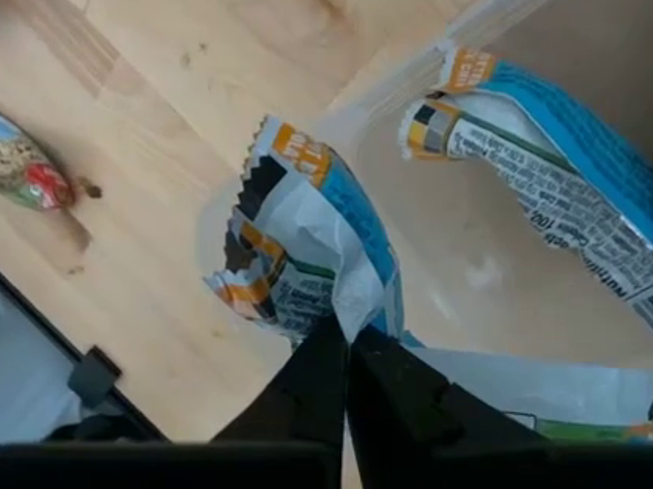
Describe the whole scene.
A black gripper reaches in from the bottom edge and holds a colourful snack wrapper by one end. On the right, a similar blue wrapper is in a pale container. On the left, part of another package with a red patch lies on the light wooden surface.
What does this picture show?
A black gripper holds a crinkled blue, white and orange snack wrapper above a wooden surface and a pale, see-through container.
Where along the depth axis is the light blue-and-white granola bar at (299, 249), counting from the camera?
0.103 meters
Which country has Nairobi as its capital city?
Kenya
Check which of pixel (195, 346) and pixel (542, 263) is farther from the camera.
pixel (195, 346)
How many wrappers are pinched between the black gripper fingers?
The gripper is holding one wrapper.
